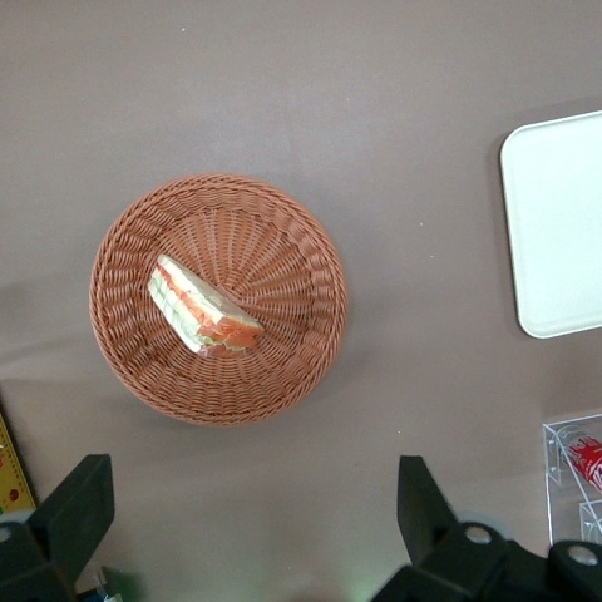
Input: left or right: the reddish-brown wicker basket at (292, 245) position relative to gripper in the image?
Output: right
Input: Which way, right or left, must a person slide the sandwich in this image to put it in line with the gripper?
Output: right
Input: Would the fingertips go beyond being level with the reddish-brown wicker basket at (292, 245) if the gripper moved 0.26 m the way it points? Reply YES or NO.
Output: NO.
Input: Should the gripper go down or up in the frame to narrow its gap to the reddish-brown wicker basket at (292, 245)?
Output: up
